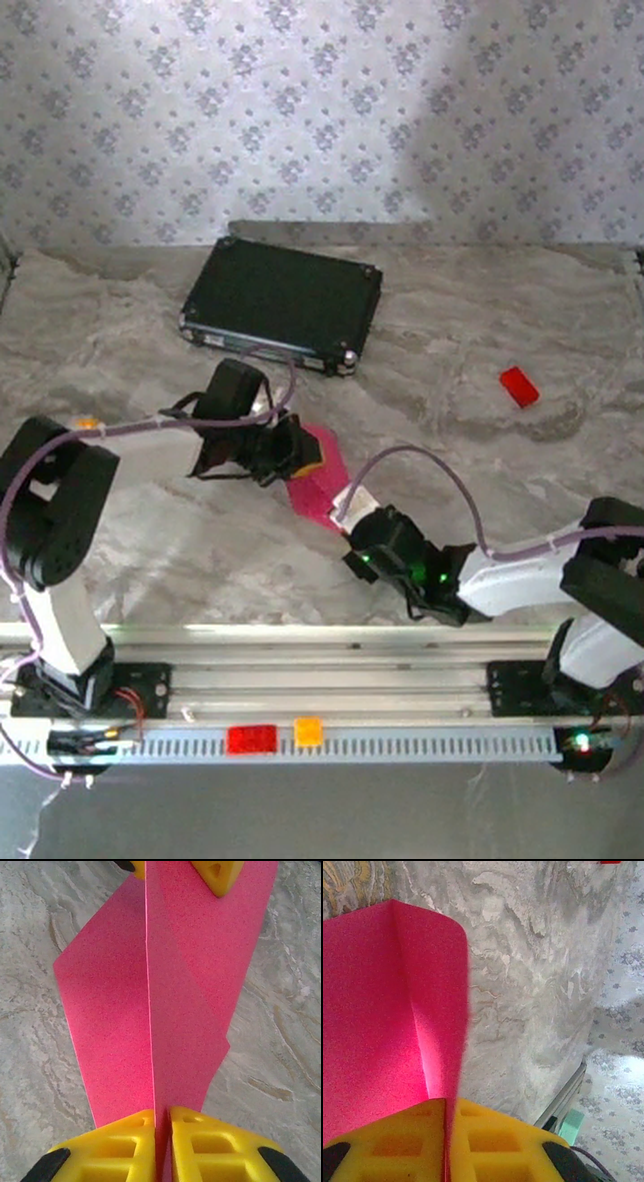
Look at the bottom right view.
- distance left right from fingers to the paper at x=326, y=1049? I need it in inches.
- left 1.7 inches
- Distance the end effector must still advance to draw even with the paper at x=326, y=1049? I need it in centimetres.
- 1.7 centimetres
